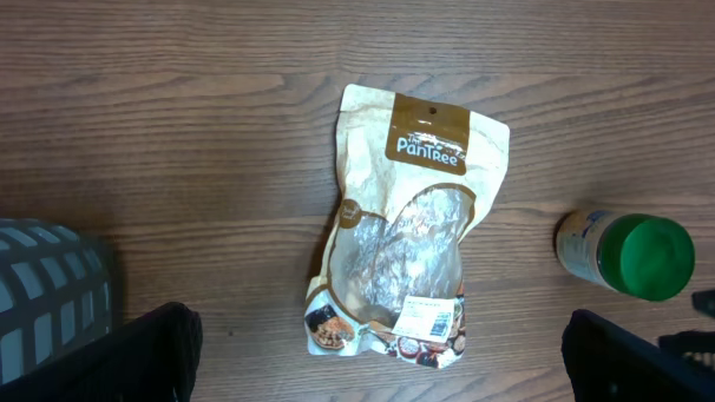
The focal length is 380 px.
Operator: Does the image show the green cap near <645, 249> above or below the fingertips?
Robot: above
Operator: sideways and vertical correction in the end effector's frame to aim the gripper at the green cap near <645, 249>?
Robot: right 19.6cm, then down 8.9cm
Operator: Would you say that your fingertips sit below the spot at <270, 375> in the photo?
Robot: no
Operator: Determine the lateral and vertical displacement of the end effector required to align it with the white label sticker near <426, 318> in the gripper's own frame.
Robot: right 3.8cm, then down 15.7cm
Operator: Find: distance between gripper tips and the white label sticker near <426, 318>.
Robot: 22.9cm
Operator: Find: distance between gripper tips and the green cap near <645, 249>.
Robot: 27.0cm
